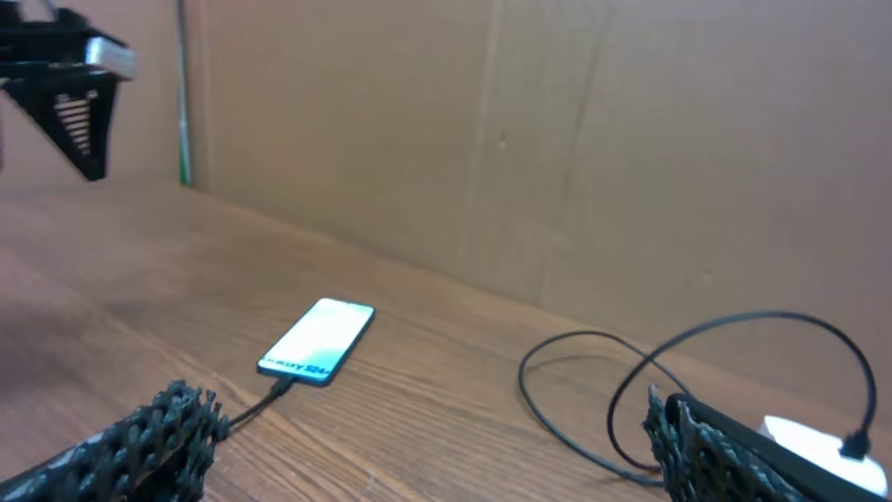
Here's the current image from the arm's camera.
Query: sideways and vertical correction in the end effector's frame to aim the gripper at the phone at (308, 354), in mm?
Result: Left: 138 mm and down: 219 mm
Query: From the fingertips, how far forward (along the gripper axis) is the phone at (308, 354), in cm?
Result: Approx. 30.2 cm
